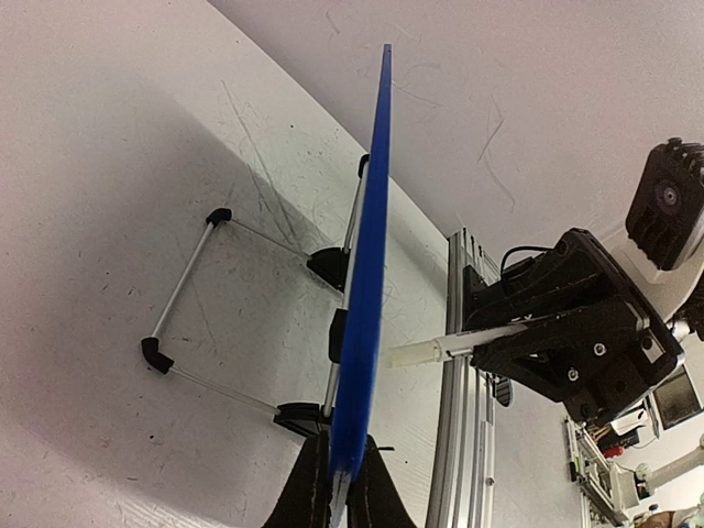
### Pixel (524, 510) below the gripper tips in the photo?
Yes.

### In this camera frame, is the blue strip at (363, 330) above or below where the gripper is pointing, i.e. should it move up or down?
Up.

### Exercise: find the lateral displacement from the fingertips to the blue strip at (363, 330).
Right: 0.3 cm.

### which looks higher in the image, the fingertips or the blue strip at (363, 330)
The blue strip at (363, 330).

